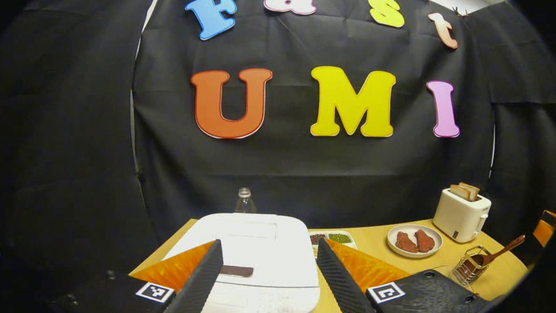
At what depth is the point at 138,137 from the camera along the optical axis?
680 millimetres

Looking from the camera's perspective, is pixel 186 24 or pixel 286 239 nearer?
pixel 286 239

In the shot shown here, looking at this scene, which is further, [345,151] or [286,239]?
[345,151]

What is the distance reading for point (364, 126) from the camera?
27.42 inches

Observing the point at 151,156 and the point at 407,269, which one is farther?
the point at 151,156

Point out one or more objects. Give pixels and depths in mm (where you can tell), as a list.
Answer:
- bottle (245, 201): 475 mm
- dark button (236, 270)
- spoon (500, 252)

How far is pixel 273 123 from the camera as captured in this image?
2.314 ft

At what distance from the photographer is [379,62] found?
2.144 feet

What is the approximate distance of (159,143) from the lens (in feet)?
2.289

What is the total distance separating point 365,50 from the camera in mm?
650

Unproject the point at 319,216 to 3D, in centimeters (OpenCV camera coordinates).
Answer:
(15.8, 26.0, 74.2)

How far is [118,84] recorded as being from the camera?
0.552 meters

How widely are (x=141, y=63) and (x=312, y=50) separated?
0.693 m

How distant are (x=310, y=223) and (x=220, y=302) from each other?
2.045ft

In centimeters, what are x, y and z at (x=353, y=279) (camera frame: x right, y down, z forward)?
(3.9, 7.3, 8.4)

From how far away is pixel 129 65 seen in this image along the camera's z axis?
0.572 m

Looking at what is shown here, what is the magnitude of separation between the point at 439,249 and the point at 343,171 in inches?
18.38

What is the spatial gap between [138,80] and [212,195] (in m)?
0.611
